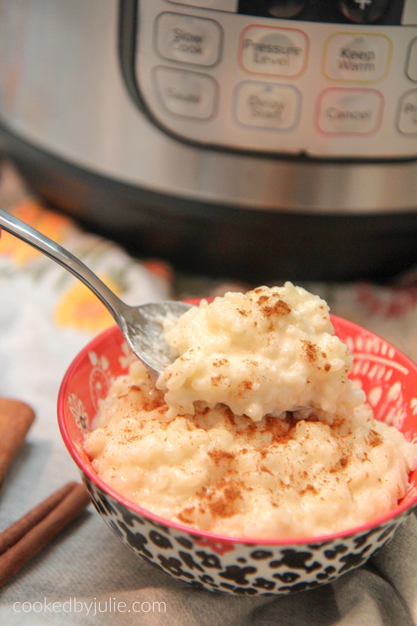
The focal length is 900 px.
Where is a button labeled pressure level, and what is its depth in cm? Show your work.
Position in the image: (274, 50)
Endpoints: (240, 47), (308, 54)
Size in the image = sqrt((308 - 240)^2 + (54 - 47)^2) = 68 px
Real size ≈ 2.2 cm
Depth = focal length * real size / size in the image = 900 * 2.2 / 68 = 29.1 cm
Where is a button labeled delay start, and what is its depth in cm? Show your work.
Position in the image: (267, 105)
Endpoints: (235, 101), (299, 110)
Size in the image = sqrt((299 - 235)^2 + (110 - 101)^2) = 65 px
Real size ≈ 2.2 cm
Depth = focal length * real size / size in the image = 900 * 2.2 / 65 = 30.5 cm
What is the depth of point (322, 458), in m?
0.228
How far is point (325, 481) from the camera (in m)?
0.223
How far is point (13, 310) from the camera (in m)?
0.346
